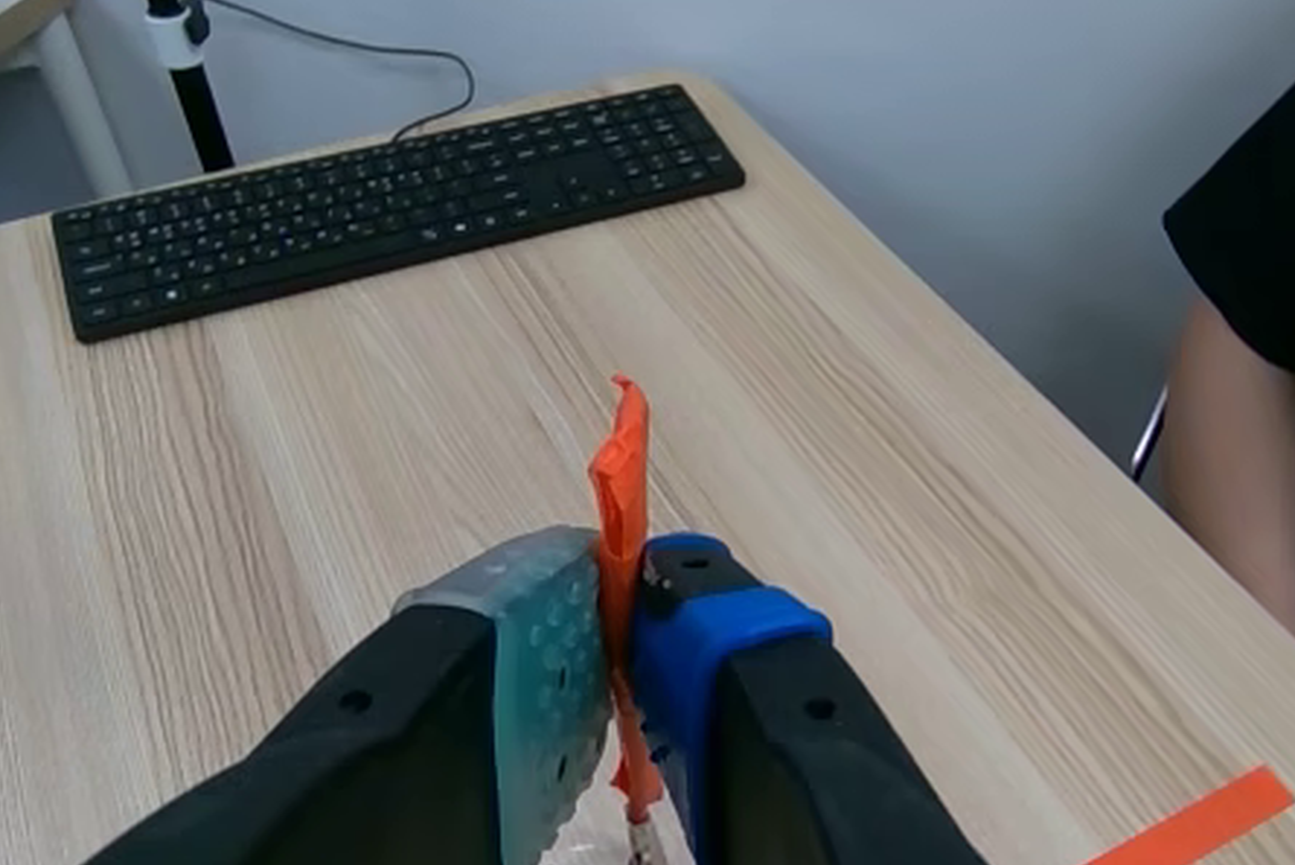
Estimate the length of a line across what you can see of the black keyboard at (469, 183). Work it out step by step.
Actual size: about 42.1 cm
Edges: (65, 280), (707, 126)
Apparent size = sqrt((707 - 65)^2 + (280 - 126)^2) = 660 px
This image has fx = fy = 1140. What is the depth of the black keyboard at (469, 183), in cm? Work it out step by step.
Depth = focal length * actual size / apparent size = 1140 * 42.1 / 660 = 72.7 cm
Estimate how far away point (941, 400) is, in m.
0.64
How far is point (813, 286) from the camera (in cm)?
70.7
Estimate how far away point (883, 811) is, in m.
0.08
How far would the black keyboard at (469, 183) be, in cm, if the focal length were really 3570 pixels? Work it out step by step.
Depth = focal length * actual size / apparent size = 3570 * 42.1 / 660 = 227.7 cm
